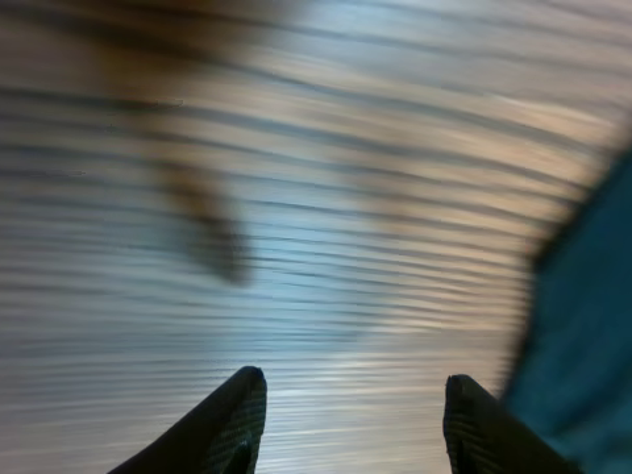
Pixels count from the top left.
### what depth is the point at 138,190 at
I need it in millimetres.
Around 91 mm

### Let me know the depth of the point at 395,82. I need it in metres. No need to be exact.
Around 0.08 m

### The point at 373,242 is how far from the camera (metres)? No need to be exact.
Around 0.11 m

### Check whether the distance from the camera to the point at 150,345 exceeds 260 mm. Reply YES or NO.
NO

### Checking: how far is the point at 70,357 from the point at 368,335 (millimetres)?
Around 79 mm

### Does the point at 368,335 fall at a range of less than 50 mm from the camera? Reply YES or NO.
NO

